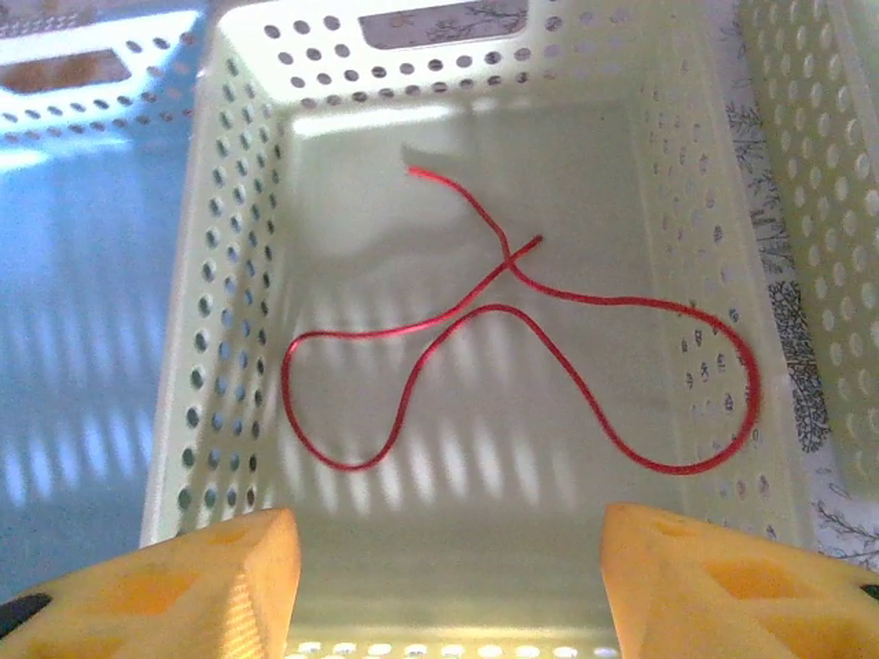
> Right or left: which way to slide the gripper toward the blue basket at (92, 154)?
left
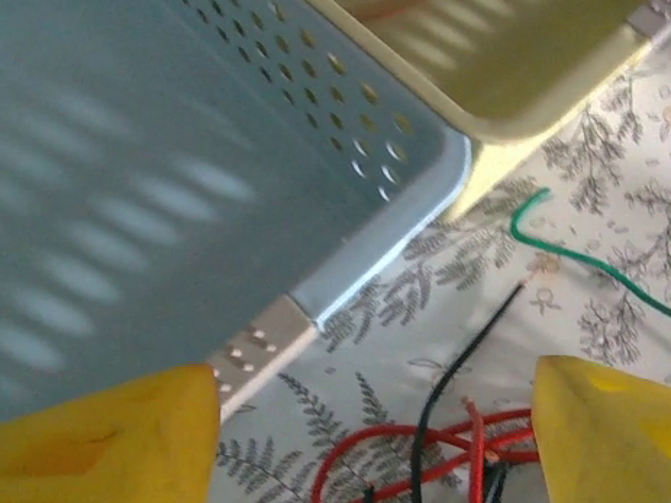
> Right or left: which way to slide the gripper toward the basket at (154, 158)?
left
